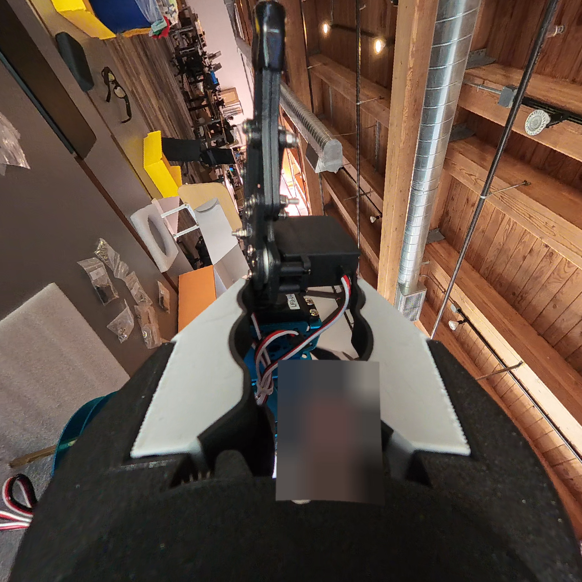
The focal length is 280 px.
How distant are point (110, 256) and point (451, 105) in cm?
265.1

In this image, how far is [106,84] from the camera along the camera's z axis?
50.26 inches

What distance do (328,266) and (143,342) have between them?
1.349 ft

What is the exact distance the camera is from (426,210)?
2.791 meters

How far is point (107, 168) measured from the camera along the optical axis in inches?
20.50

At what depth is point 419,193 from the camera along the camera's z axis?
266.9 centimetres

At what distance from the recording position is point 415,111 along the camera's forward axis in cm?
254.1

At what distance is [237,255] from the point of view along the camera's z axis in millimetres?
1072

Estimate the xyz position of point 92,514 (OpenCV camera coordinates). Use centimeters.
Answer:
(-3.6, 4.1, 5.1)

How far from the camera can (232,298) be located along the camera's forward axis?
0.114 meters

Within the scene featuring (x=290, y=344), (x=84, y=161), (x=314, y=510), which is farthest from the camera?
(x=84, y=161)

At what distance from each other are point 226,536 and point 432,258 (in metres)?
3.778

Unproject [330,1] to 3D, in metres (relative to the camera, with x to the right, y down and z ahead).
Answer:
(0.693, -4.724, 4.823)

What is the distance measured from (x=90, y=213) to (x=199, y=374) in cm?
45.1

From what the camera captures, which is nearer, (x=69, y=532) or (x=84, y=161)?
(x=69, y=532)

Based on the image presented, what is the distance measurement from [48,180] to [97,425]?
16.52 inches

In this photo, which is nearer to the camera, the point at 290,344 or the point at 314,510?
the point at 314,510

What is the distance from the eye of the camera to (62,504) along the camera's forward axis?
0.053 meters

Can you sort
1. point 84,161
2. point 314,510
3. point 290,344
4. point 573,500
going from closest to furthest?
point 314,510
point 290,344
point 84,161
point 573,500

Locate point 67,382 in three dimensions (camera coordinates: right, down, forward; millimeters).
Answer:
(-220, 93, 289)

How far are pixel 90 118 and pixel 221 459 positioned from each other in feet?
2.146

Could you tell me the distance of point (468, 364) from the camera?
3.575m

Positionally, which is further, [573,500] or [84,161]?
[573,500]
